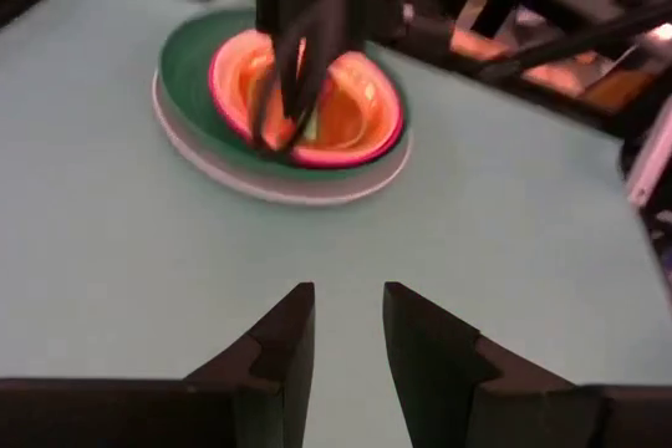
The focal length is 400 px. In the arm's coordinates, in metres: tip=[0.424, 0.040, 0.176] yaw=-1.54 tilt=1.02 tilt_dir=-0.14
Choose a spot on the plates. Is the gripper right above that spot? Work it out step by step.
Plates: pixel (346, 115)
Where the gripper would land: (251, 430)
Error right in the image ≈ 0.068 m
Error up in the image ≈ 0.293 m
Image right, in the arm's axes = (cos(yaw), sin(yaw)) = (cos(-1.54), sin(-1.54)) = (0.031, -1.000)
Image up, in the arm's axes = (-sin(yaw), cos(yaw)) = (1.000, 0.031)
Move = error right × image right + error up × image up = 0.068 × (0.031, -1.000) + 0.293 × (1.000, 0.031) = (0.295, -0.059) m
New position = tip + move = (0.424, 0.040) + (0.295, -0.059) = (0.719, -0.019) m
Distance to move = √(0.295² + (-0.059)²) = 0.301 m
Lined up (within 0.02 m)? 0.301 ≥ 0.02, so no
